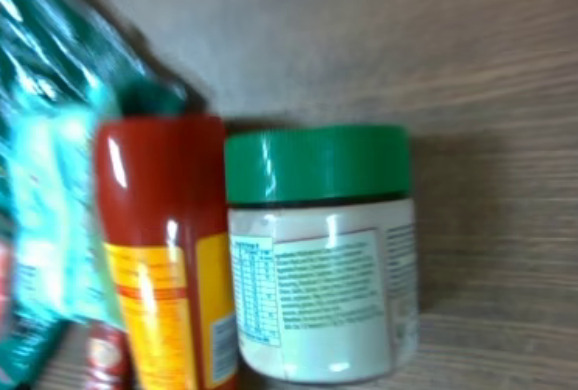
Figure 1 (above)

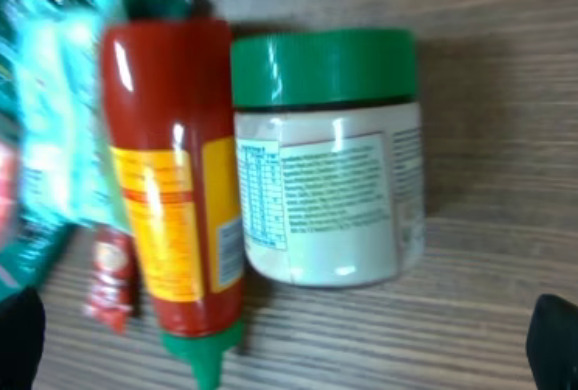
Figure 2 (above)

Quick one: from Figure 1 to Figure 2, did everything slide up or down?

up

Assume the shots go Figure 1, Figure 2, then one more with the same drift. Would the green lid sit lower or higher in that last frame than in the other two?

higher

